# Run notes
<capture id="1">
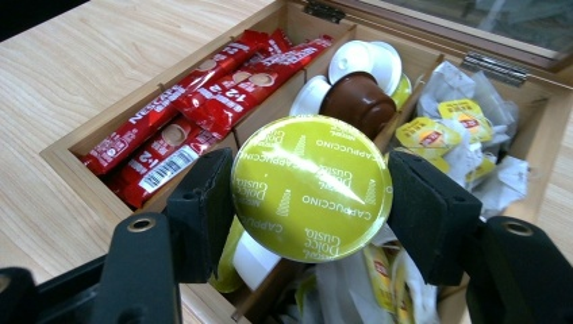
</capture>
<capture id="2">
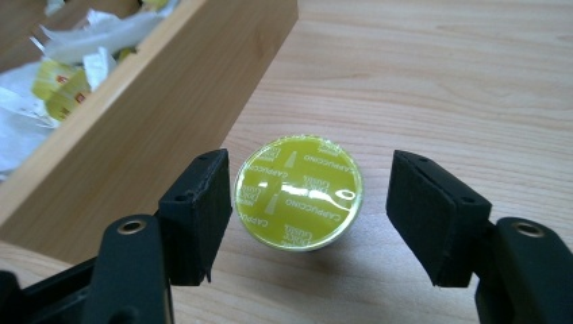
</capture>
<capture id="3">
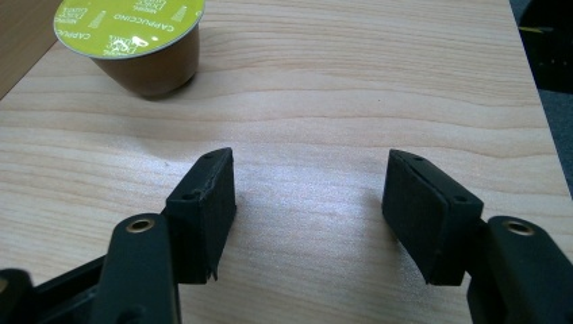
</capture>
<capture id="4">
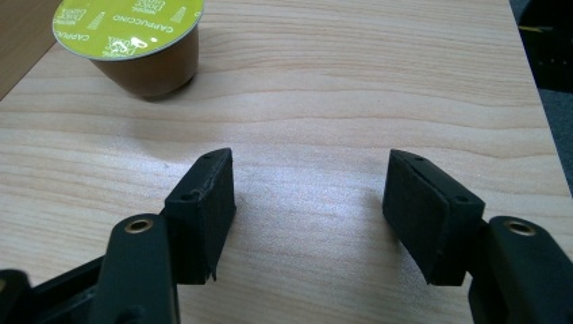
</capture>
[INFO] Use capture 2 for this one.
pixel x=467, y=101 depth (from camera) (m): 0.177
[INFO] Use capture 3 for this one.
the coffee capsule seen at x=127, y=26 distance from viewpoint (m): 0.101
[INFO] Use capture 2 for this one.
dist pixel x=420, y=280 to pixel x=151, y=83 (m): 0.143
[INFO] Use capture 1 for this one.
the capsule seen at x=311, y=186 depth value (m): 0.084
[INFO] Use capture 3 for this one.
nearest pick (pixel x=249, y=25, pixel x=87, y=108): pixel x=87, y=108
